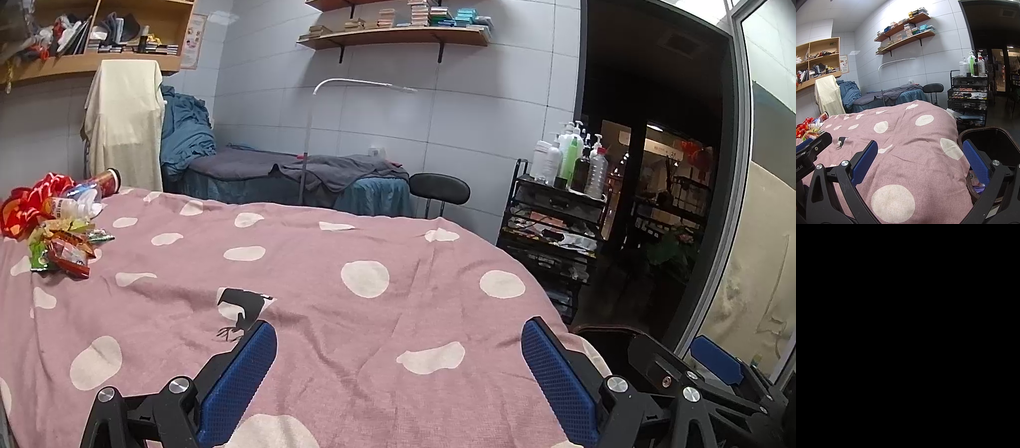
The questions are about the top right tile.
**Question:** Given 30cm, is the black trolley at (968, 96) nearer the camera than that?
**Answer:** No.

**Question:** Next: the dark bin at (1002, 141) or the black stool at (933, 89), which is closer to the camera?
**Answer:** The dark bin.

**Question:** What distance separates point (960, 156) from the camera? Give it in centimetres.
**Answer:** 20.7cm.

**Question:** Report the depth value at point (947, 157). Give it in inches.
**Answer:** 7.8in.

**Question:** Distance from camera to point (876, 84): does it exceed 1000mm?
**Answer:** Yes.

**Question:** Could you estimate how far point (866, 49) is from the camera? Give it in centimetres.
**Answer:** 224.3cm.

